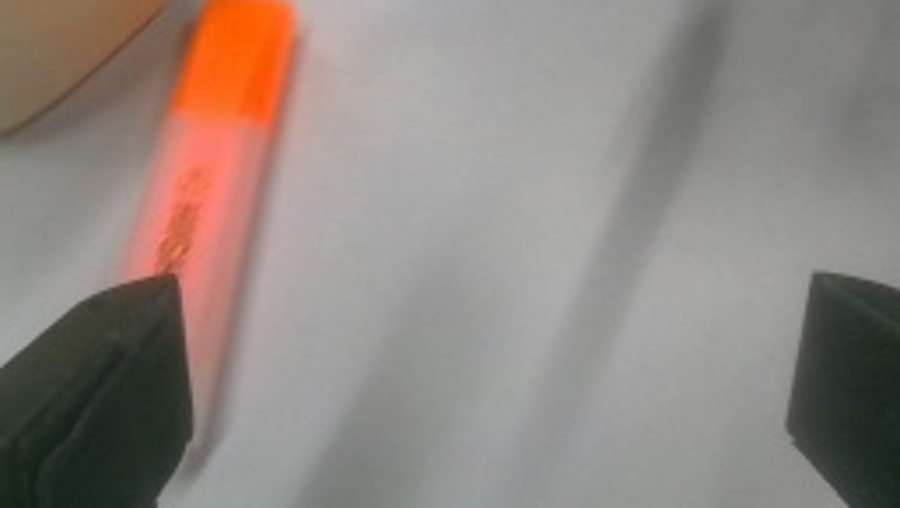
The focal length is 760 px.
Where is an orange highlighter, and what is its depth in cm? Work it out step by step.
Location: (190, 229)
Endpoints: (144, 203), (250, 225)
Span in the image = sqrt((250 - 144)^2 + (225 - 203)^2) = 108 px
Actual span: about 2.3 cm
Distance = focal length * actual span / span in the image = 760 * 2.3 / 108 = 16.2 cm
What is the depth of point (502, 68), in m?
0.203
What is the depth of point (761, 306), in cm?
17.9
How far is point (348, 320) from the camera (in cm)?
17.1
